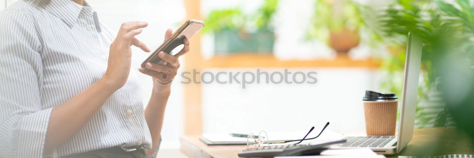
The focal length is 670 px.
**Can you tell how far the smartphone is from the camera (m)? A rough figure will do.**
Approximately 1.5m

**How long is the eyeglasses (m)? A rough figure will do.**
Approximately 0.2m

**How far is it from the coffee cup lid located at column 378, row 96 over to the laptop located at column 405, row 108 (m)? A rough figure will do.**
Approximately 0.3m

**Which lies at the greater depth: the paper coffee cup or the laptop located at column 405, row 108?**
The paper coffee cup

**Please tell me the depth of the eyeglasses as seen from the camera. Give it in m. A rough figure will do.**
Approximately 1.5m

